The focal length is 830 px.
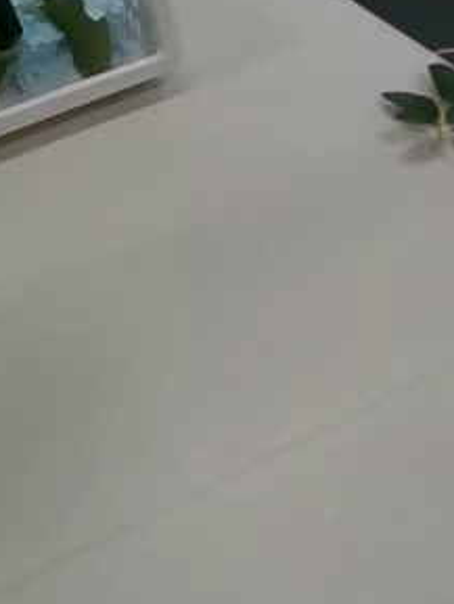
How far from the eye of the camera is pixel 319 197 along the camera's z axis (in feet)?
2.381

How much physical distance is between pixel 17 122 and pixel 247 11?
323mm

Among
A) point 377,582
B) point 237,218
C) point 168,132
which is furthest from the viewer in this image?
point 168,132

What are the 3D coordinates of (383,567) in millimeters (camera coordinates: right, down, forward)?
(90, 154, 502)

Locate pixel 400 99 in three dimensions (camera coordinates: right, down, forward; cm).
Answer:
(16.3, -19.2, 78.2)

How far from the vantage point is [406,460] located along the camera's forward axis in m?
0.547

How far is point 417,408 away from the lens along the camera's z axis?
1.874 ft

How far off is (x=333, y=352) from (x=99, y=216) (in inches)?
10.40

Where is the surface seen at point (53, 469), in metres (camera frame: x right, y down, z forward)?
(-0.121, 0.116, 0.573)

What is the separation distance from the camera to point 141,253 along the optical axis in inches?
27.85

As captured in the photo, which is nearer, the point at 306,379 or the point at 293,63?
the point at 306,379

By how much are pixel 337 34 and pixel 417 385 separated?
0.475 metres

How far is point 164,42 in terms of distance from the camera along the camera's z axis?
0.843 metres

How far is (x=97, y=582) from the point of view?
515mm

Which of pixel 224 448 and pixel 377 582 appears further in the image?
pixel 224 448

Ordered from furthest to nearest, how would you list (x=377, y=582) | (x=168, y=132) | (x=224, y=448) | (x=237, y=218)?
(x=168, y=132) → (x=237, y=218) → (x=224, y=448) → (x=377, y=582)

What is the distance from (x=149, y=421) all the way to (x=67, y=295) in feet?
0.500

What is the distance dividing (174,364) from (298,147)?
0.269 m

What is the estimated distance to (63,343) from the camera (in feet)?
2.131

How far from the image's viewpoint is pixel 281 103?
828mm

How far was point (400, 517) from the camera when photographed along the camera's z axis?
52.2 cm

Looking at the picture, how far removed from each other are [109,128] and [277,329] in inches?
13.05

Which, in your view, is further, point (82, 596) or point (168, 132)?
point (168, 132)
